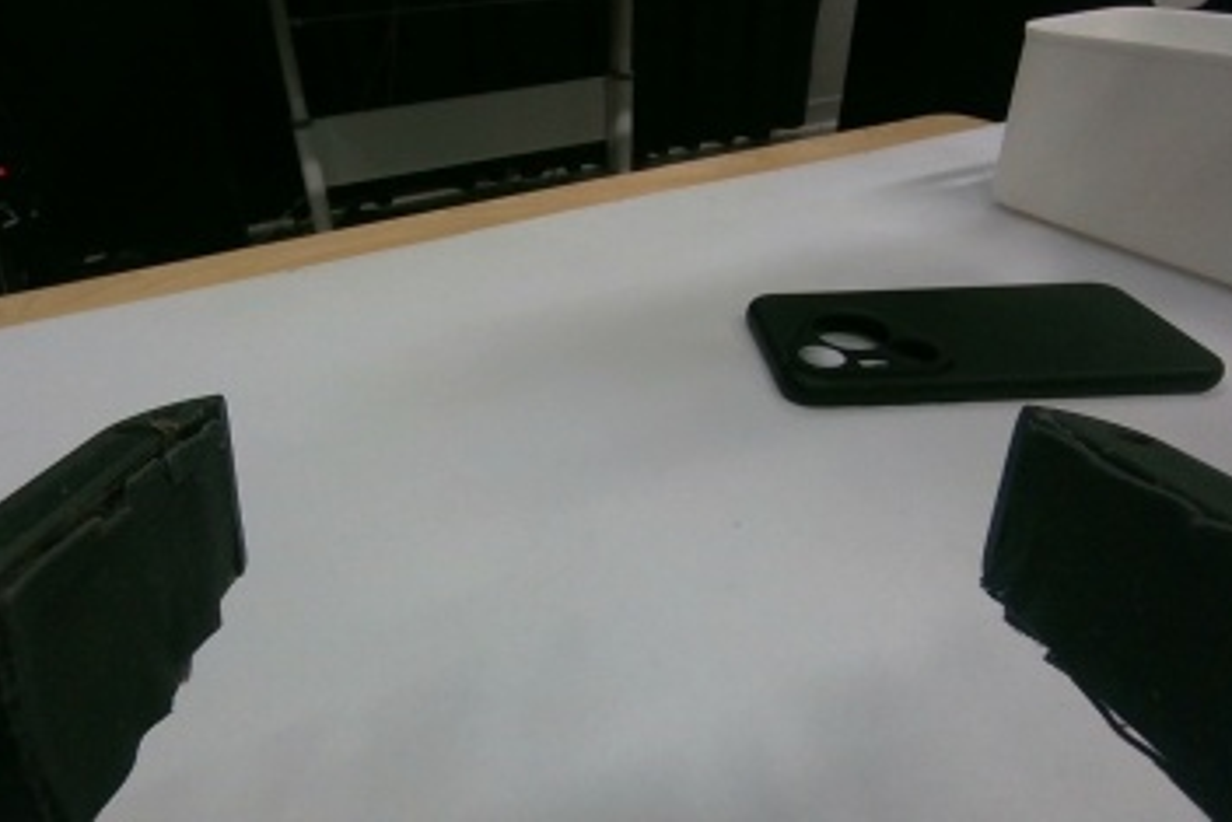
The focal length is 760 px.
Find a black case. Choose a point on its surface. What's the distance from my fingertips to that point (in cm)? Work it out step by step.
Where the fingertips would meet: at (607, 454), depth: about 11.4 cm
Black case: at (981, 341), depth: about 29.7 cm
Ahead = object depth - fingertip depth = 29.7 - 11.4 = 18.3 cm
Right of the fingertips: about 16.3 cm
Down from the fingertips: about -3.2 cm
Distance = sqrt(ahead^2 + right^2 + down^2) = sqrt(18.3^2 + 16.3^2 + (-3.2)^2) = 24.7 cm
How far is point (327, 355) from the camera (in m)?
0.330
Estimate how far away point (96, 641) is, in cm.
6.5
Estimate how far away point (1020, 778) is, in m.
0.166
